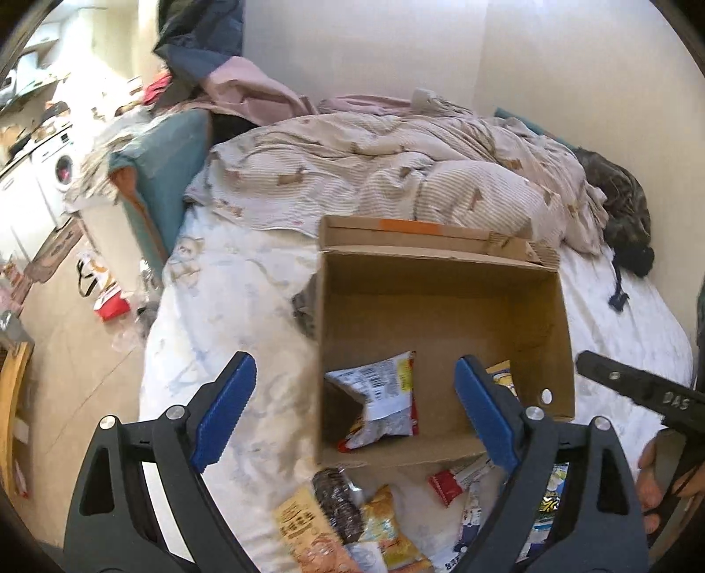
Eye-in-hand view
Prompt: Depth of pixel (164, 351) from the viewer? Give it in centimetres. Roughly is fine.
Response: 31cm

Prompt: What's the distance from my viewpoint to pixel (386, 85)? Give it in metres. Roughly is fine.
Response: 1.30m

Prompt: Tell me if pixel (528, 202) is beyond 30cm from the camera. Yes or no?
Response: Yes

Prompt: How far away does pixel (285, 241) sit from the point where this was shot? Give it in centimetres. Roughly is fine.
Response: 49cm

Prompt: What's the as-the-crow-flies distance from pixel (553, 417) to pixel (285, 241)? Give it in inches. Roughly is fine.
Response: 20in

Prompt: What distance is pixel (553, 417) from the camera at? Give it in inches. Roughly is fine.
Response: 9in

